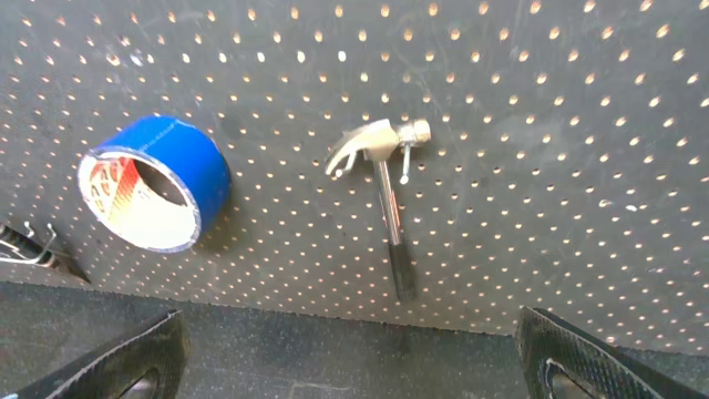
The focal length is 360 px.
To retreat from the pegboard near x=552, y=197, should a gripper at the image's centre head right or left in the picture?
Left.
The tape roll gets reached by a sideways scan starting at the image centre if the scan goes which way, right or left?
Left.
